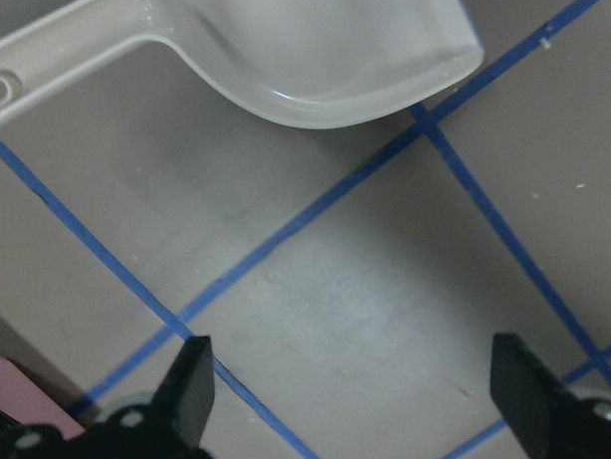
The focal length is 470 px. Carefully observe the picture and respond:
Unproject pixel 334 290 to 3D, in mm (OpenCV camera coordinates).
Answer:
(22, 46, 353)

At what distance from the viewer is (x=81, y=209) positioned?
1.096 ft

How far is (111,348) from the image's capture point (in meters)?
0.369

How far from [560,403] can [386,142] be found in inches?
9.32

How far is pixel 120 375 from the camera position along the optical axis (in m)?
0.376

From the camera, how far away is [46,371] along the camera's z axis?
0.376 metres

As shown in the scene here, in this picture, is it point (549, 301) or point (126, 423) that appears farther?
point (549, 301)

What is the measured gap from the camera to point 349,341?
367 millimetres

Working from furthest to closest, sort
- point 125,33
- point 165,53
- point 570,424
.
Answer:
point 165,53 > point 125,33 > point 570,424

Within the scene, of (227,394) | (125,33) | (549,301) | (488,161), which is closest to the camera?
(125,33)

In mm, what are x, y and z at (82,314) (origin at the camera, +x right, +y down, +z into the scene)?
(-170, 64, 360)

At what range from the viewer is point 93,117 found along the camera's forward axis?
0.314 metres

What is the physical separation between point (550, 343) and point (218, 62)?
1.073 ft

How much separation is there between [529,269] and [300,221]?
7.01 inches

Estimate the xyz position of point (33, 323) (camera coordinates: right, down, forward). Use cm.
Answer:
(-20.8, 7.2, 36.2)

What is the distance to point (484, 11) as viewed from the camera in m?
0.293

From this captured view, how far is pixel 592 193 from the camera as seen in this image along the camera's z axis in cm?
33.0

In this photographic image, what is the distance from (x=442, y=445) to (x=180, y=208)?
294mm

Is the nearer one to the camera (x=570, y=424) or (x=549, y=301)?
(x=570, y=424)

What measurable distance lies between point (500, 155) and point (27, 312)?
1.206 ft

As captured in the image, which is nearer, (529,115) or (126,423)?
(126,423)

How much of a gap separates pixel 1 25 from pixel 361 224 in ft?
0.876

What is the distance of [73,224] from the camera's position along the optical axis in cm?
33.7
